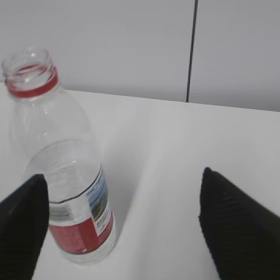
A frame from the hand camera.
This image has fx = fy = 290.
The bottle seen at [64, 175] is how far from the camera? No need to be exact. 20cm
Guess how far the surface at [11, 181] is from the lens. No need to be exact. 39cm
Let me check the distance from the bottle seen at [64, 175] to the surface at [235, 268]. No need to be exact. 14cm
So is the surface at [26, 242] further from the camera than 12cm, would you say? no
